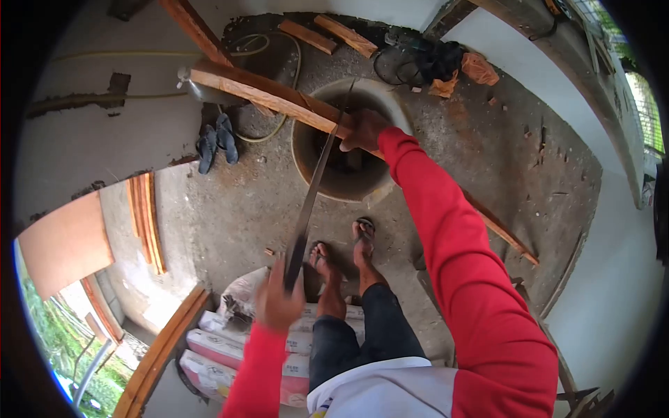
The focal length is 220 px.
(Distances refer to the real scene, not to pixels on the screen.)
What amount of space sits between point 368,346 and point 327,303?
284 millimetres

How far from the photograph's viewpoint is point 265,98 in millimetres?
335

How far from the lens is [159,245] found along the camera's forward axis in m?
1.04

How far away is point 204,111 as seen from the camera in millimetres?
785

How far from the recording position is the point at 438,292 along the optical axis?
24.6 cm

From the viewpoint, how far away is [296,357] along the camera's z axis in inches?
25.80

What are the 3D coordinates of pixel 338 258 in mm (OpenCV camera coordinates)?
(-11, 241, 1042)

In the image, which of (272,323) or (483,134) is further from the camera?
(483,134)

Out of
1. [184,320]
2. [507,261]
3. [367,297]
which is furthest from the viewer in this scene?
[507,261]

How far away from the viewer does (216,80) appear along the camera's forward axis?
0.29 m

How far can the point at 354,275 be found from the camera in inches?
41.67

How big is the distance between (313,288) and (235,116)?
93.9 centimetres

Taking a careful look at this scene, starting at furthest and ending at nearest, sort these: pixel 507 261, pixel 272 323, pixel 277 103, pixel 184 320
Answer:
pixel 507 261, pixel 184 320, pixel 277 103, pixel 272 323

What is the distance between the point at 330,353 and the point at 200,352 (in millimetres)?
722

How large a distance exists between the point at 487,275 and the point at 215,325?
4.090 feet

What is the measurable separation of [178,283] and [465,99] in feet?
6.94

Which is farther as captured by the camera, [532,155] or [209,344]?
[532,155]

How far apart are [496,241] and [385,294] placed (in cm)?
90.9

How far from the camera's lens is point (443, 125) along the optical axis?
0.84m

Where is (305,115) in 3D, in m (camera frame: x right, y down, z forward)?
(-0.064, -0.174, 0.366)

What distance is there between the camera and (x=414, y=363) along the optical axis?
37.7 cm

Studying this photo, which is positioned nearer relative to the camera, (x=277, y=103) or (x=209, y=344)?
(x=277, y=103)

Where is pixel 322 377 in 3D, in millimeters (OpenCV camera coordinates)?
(-50, 451, 444)
